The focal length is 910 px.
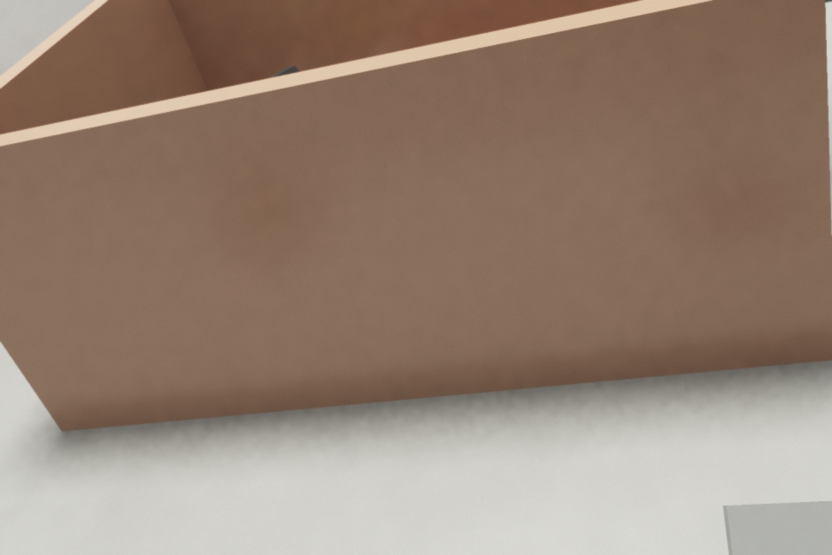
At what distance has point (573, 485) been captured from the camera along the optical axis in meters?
0.38

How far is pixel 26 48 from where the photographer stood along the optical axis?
304.7 cm

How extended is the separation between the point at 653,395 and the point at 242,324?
0.640 feet

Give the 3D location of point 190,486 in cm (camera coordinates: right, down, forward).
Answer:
(-11.0, 10.2, 44.2)

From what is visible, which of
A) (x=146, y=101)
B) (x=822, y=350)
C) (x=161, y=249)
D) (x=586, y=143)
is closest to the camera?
(x=586, y=143)

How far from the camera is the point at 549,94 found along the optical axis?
13.46 inches

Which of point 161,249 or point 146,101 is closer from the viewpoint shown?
point 161,249

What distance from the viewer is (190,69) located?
2.200 ft

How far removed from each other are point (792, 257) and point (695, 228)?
4.1cm

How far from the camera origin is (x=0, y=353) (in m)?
0.60

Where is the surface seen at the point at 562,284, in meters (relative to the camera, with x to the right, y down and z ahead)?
(0.064, 0.003, 0.393)

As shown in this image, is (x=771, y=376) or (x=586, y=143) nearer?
(x=586, y=143)

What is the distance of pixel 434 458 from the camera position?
0.41 meters

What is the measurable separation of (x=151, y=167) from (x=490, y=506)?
0.670 ft

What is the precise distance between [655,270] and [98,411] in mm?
305

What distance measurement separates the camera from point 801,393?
384 mm

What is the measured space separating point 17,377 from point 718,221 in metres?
0.43

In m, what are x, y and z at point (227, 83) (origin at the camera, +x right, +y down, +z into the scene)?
(-0.142, -0.146, 0.686)

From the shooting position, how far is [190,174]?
39.1cm

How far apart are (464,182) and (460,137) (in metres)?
0.02

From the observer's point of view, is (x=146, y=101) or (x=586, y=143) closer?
(x=586, y=143)

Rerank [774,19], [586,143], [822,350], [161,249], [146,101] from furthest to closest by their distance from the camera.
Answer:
[146,101] > [161,249] > [822,350] > [586,143] > [774,19]

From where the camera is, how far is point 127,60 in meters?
0.59
